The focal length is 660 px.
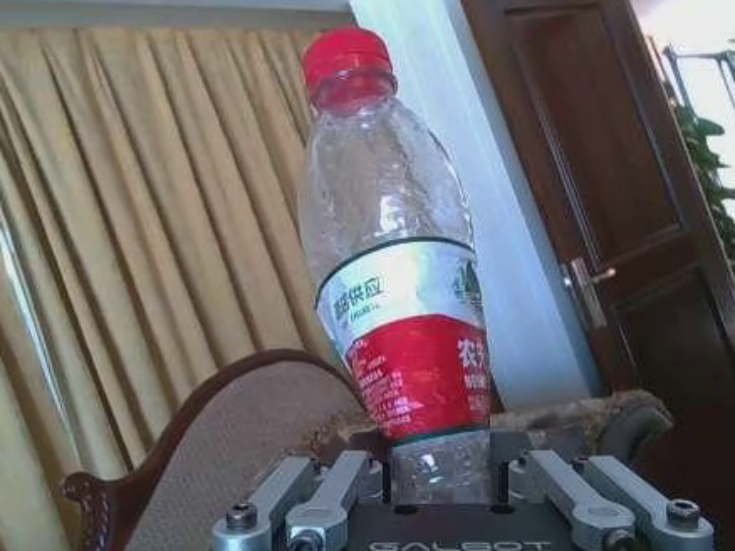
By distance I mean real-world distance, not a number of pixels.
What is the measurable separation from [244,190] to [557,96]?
4.044ft

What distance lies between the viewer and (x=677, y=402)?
2.26 m

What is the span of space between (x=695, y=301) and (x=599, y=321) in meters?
0.51

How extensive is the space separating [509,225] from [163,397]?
52.39 inches

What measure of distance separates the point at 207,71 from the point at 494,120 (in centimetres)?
118.4

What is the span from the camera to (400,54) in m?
2.47

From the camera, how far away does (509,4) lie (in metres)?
2.28

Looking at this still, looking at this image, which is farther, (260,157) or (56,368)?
(260,157)

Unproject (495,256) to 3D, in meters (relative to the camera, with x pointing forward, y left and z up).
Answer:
(2.421, -0.476, 0.071)

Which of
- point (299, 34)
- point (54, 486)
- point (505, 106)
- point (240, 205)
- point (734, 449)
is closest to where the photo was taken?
point (734, 449)

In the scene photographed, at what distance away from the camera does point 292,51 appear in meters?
2.94

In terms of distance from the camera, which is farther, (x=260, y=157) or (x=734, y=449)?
(x=260, y=157)

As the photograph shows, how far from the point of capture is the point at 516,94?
7.265ft

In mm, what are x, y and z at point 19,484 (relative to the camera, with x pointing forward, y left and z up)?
(1889, 977, -589)

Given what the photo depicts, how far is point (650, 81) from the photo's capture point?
252.8 cm

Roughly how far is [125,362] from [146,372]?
0.263ft

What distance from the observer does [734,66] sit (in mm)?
3252

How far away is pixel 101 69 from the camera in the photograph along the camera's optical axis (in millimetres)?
2432

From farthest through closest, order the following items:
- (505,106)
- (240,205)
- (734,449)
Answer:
(240,205)
(505,106)
(734,449)

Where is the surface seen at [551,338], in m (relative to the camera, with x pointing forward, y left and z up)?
(2.319, -0.657, -0.224)

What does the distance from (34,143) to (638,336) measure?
2.12 metres

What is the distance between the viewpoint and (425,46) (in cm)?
243.3
